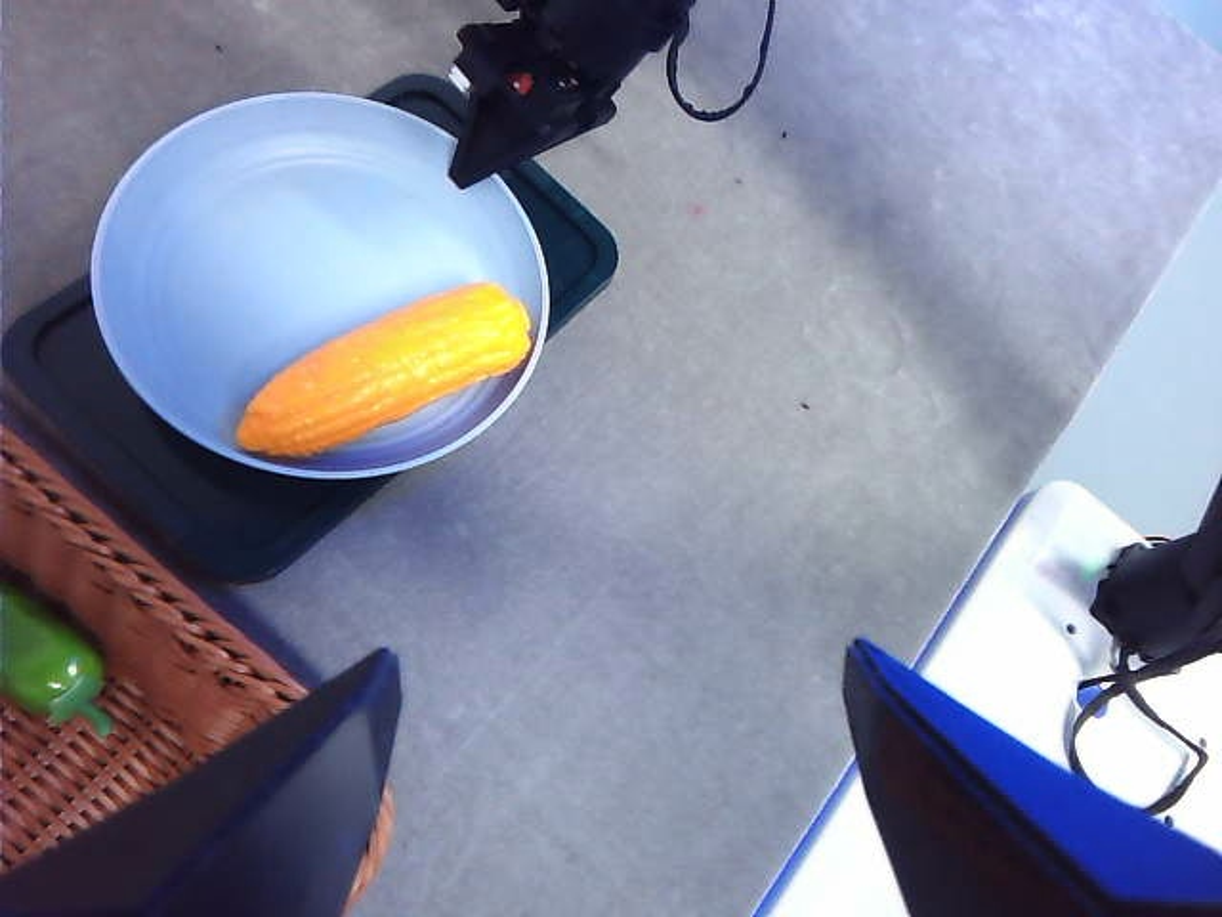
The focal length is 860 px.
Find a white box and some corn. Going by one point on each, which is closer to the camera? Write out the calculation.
White box: pixel (1041, 631), depth ~ 48.2 cm
Corn: pixel (382, 367), depth ~ 39.5 cm
Compare the depths: 39.5 < 48.2
Closer: corn
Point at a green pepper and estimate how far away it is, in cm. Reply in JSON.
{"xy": [48, 669], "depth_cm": 31.5}
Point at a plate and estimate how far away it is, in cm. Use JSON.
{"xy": [287, 211], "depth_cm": 45.0}
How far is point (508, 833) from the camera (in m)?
0.379
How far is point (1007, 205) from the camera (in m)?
0.596
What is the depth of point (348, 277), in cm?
44.7
